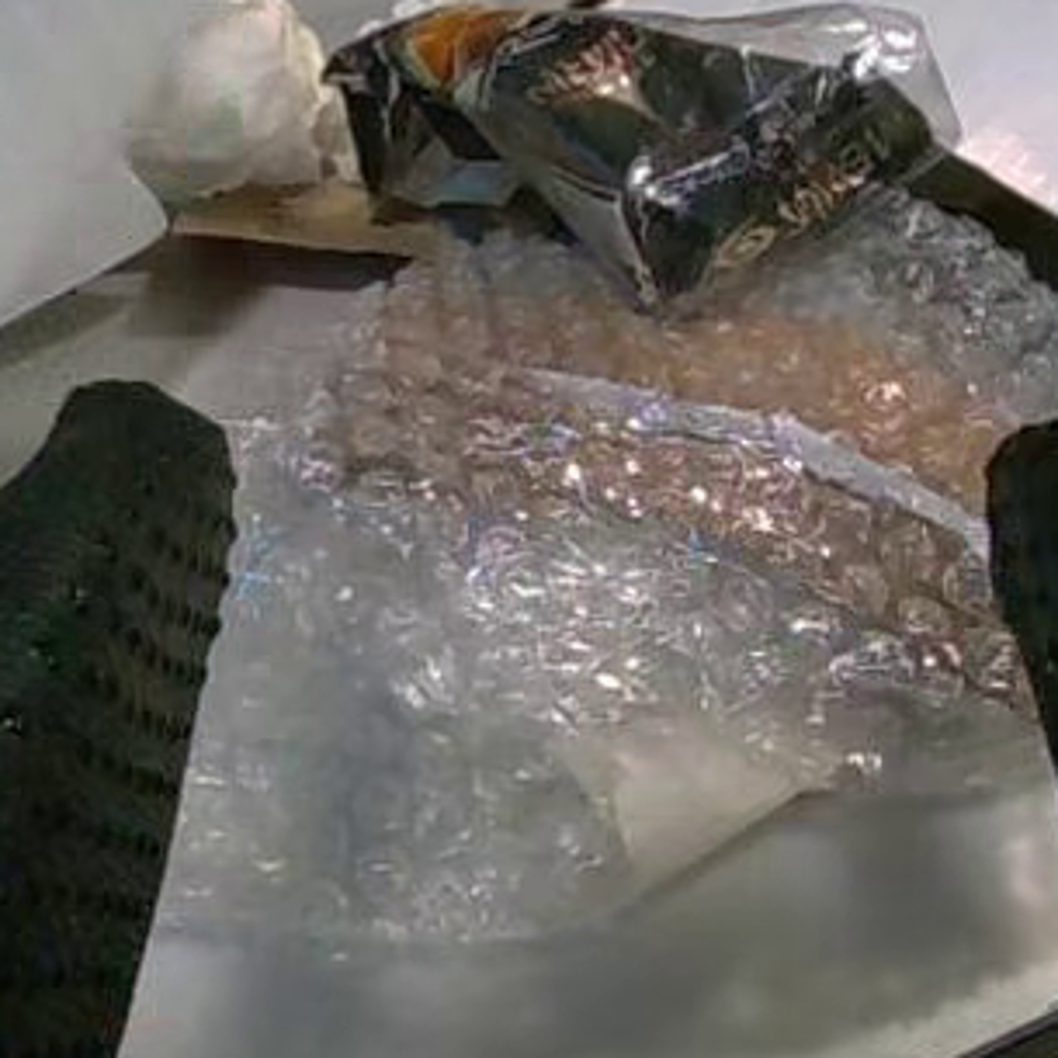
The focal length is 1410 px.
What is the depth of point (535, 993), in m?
0.15
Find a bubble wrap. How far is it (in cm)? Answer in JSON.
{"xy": [601, 577], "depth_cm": 14.6}
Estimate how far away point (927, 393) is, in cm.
16.1
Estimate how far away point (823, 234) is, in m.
0.18
